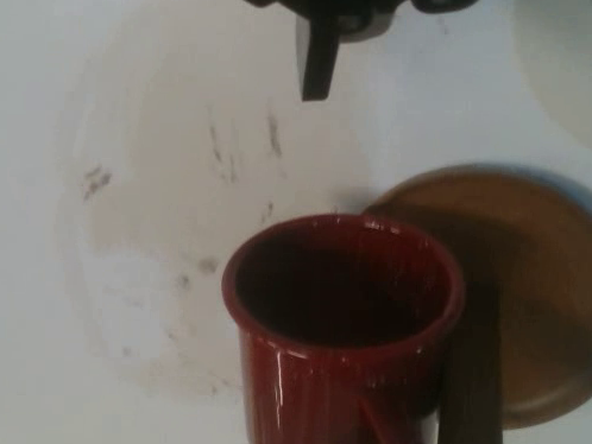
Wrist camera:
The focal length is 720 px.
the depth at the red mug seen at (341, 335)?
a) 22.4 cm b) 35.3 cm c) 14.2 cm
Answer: b)
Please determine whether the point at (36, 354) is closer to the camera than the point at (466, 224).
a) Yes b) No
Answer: b)
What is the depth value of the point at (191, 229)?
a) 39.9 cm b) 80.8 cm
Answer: a)
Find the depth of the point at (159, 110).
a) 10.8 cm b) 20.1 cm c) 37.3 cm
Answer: c)
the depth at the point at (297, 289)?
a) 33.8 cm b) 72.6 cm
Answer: a)
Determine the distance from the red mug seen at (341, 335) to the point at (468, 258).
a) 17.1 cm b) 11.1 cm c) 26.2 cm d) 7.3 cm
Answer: d)
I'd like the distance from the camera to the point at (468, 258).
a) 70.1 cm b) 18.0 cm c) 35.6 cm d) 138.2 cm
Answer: c)
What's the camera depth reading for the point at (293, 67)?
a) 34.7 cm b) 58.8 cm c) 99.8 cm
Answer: a)
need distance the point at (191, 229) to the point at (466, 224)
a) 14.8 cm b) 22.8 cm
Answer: a)
